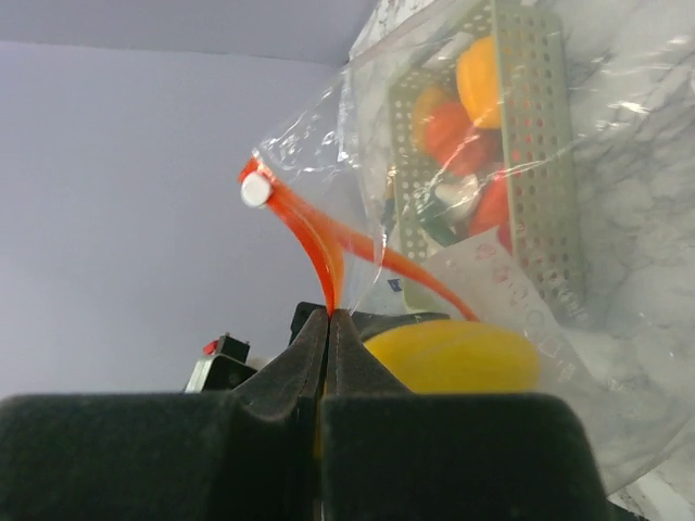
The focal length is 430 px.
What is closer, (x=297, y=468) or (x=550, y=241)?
(x=297, y=468)

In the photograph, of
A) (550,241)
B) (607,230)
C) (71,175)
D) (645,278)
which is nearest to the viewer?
(645,278)

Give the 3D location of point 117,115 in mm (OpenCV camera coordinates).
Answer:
(-428, -271, 777)

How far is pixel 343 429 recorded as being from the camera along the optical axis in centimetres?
3.2

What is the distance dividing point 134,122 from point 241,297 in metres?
0.383

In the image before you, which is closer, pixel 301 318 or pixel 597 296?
pixel 301 318

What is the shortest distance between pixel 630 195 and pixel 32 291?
0.845 metres

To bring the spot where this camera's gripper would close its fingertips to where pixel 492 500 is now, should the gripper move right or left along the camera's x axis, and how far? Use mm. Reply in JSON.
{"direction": "right", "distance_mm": 16}

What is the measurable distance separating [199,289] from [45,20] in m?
0.514

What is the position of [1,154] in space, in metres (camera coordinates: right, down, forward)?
(-0.589, -0.183, 0.711)

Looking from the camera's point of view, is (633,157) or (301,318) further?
(633,157)

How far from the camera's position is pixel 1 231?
69.9 cm

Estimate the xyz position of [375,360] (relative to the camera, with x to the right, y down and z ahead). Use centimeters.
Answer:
(0.6, 2.2, 9.6)

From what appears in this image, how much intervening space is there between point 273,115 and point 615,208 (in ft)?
2.273

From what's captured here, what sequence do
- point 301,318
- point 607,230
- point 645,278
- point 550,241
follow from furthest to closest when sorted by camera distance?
1. point 550,241
2. point 607,230
3. point 645,278
4. point 301,318

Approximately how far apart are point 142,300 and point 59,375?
0.175m

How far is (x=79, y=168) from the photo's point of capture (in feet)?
2.453

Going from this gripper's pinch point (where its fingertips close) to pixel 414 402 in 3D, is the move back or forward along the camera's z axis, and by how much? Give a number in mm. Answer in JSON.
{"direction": "back", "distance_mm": 116}

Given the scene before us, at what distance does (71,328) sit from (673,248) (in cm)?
82.9

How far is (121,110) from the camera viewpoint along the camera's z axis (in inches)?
30.72

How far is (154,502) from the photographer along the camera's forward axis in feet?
0.094

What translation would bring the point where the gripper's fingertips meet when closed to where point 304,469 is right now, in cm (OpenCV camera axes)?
(0.0, 0.9, -9.1)

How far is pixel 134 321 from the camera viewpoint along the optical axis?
0.749 m

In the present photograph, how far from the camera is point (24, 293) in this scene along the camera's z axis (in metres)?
0.700

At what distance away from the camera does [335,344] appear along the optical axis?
0.108 meters

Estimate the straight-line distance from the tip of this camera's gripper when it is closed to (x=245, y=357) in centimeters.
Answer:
17.9

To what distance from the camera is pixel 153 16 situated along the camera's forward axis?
0.722m
